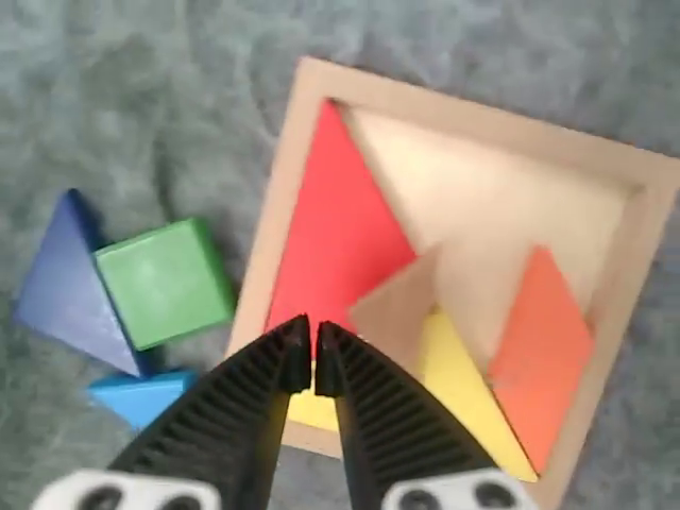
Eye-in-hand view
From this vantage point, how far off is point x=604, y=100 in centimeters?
15.3 cm
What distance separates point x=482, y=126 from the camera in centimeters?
14.8 cm
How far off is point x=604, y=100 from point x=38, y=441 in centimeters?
22.6 cm
